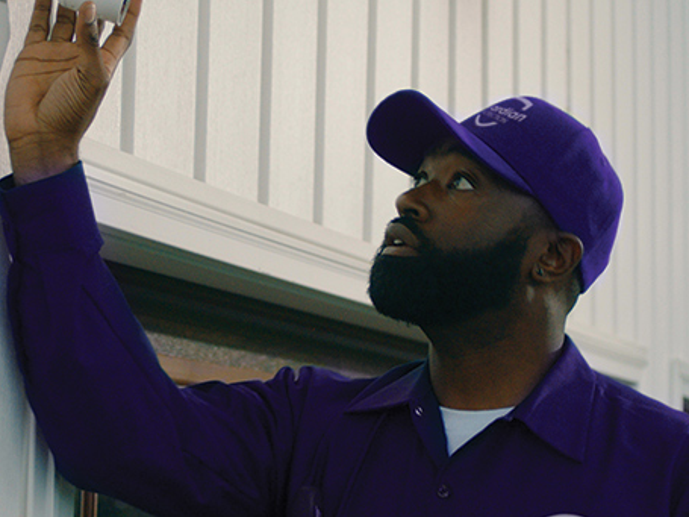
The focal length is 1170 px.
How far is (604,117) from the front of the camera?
129 inches

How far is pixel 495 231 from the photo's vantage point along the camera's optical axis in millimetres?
1735

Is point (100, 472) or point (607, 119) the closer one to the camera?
point (100, 472)

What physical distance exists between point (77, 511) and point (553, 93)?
1.73m

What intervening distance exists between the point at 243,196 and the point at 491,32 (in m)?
1.09

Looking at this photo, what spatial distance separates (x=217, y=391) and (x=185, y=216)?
25 centimetres

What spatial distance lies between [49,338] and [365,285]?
0.88 m

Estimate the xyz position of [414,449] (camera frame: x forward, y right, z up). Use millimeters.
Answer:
(1614, 95, -262)

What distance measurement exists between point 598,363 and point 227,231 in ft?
5.17

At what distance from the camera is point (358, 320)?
236 centimetres

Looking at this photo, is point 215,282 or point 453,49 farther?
point 453,49

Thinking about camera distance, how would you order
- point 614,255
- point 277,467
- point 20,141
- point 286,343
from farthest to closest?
point 614,255, point 286,343, point 277,467, point 20,141

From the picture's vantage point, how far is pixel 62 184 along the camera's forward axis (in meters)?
1.33

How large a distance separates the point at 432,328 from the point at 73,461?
559 mm

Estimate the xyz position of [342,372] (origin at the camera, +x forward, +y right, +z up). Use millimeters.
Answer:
(2453, -3, -238)

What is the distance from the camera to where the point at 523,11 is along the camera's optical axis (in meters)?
2.86

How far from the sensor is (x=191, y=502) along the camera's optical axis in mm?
1509

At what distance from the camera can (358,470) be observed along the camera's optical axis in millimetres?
1600

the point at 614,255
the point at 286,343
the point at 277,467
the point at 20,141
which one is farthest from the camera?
the point at 614,255

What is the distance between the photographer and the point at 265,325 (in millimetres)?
2150

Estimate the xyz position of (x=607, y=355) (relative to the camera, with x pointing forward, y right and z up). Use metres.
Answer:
(3.10, 0.69, -0.25)

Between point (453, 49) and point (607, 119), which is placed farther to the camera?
point (607, 119)

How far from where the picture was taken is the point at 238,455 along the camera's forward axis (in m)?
1.57
